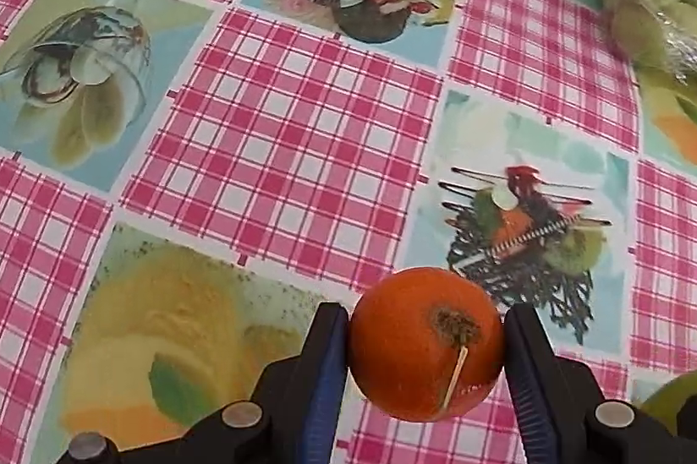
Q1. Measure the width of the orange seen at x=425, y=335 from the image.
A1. about 3 centimetres

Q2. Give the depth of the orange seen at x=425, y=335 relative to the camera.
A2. about 11 centimetres

